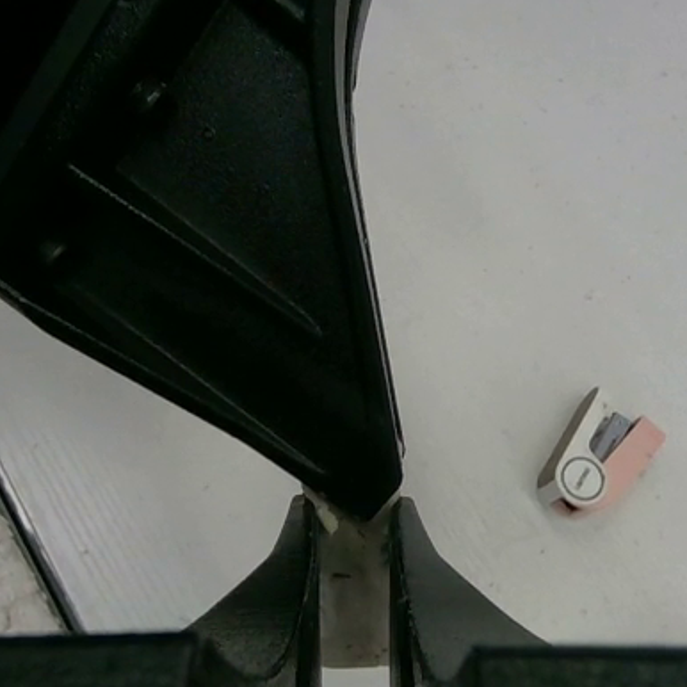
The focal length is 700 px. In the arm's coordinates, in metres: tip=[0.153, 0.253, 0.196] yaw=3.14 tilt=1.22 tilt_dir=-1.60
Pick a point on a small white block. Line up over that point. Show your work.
Small white block: at (353, 590)
Where the gripper would land: (359, 497)
Offset right in the image ≈ -0.001 m
Offset up in the image ≈ -0.018 m
Image right, in the arm's axes = (cos(yaw), sin(yaw)) = (cos(3.14), sin(3.14)) = (-1.000, 0.002)
Image up, in the arm's axes = (-sin(yaw), cos(yaw)) = (-0.002, -1.000)
Move = offset right × image right + offset up × image up = -0.001 × (-1.000, 0.002) + (-0.018) × (-0.002, -1.000) = (0.001, 0.018) m
New position = tip + move = (0.153, 0.253) + (0.001, 0.018) = (0.154, 0.271) m
Length of the move = √(0.001² + 0.018²) = 0.018 m
Lined up already (within 0.02 m)? 0.018 < 0.02, so yes
